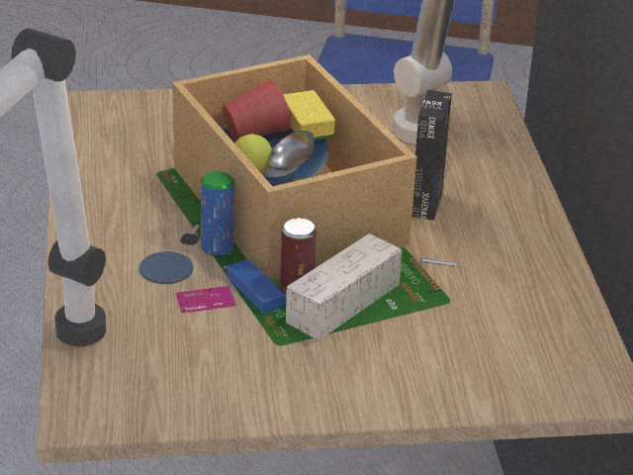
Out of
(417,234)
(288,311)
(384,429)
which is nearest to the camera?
(384,429)

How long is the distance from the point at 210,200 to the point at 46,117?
439mm

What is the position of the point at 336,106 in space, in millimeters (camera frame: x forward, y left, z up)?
(2701, -35, 224)

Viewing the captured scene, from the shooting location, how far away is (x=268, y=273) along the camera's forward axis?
249.1 cm

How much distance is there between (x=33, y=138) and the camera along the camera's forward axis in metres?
4.568

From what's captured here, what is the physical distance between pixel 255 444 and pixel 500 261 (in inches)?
23.17

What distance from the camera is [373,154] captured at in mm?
2616

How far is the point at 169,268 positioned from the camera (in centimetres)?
251.7

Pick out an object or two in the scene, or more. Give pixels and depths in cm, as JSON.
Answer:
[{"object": "sponge", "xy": [310, 115], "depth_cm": 266.8}, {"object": "block", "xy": [256, 286], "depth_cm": 245.1}]

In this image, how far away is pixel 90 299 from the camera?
2329mm

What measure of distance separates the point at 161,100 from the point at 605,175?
86.1cm

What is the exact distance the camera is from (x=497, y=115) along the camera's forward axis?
297.5cm

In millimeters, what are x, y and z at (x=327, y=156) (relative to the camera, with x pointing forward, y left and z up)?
(2781, -20, 142)

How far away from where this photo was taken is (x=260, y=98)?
264.9 centimetres

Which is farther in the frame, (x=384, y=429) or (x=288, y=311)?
(x=288, y=311)

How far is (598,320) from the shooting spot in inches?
96.47

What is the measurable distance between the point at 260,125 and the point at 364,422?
0.635 m

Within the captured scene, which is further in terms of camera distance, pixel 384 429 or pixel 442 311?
pixel 442 311
